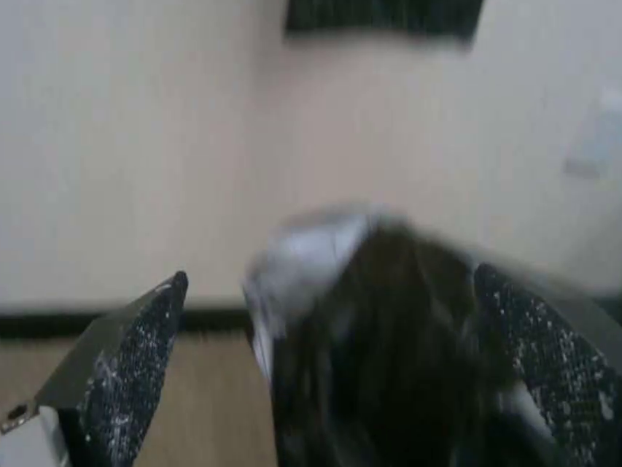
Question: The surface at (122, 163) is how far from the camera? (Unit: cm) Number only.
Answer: 45.7

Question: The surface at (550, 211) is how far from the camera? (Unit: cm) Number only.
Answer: 70.0

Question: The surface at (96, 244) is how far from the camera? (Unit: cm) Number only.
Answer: 50.4

